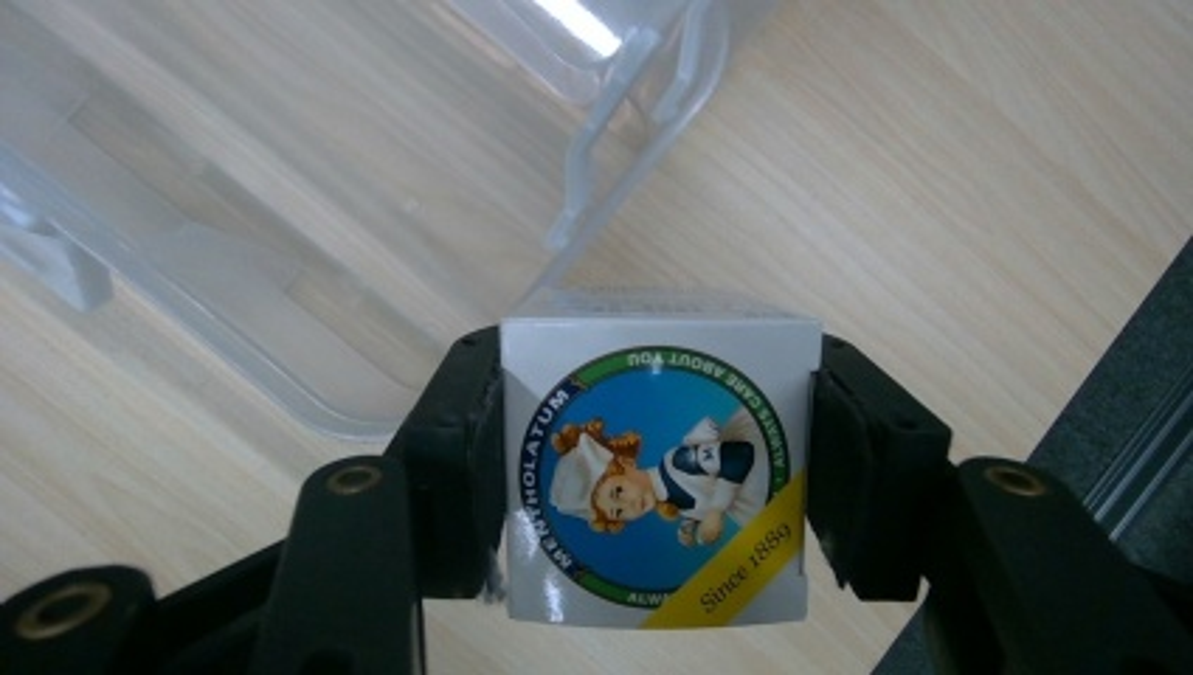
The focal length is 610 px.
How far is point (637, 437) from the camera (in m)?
0.081
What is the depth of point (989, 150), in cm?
31.2
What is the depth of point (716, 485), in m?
0.081
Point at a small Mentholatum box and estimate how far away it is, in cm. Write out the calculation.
Pixel: (659, 375)
Edge pixels: (507, 458), (803, 458)
Size in pixels = 803 - 507 = 296 px
True size ~ 4.0 cm
Distance = focal length * true size / size in pixels = 610 * 4.0 / 296 = 8.2 cm
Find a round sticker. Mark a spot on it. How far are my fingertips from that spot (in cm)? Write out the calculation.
Where the fingertips would meet: at (643, 372), depth ~ 11.2 cm
Round sticker: at (651, 457), depth ~ 8.1 cm
Forward = object depth - fingertip depth = 8.1 - 11.2 = -3.1 cm
Right of the fingertips ~ -0.1 cm
Down from the fingertips ~ 0.9 cm
Distance = sqrt(forward**2 + right**2 + down**2) = sqrt((-3.1)**2 + (-0.1)**2 + 0.9**2) = 3.2 cm
